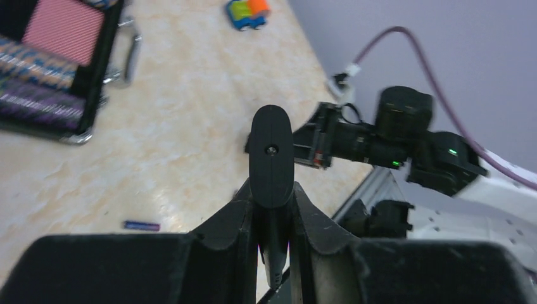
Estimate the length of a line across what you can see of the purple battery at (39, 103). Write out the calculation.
True size: about 4.0 cm
Edges: (35, 123), (43, 87)
Apparent size = sqrt((43 - 35)^2 + (123 - 87)^2) = 37 px
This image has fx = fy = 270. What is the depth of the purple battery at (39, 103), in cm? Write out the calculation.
Distance = focal length * true size / apparent size = 270 * 4.0 / 37 = 29.2 cm
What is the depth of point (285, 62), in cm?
66.3
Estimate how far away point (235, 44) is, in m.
0.568
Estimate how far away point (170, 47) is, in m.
0.465
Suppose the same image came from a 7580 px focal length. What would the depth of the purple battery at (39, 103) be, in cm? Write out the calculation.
Distance = focal length * true size / apparent size = 7580 * 4.0 / 37 = 819.5 cm
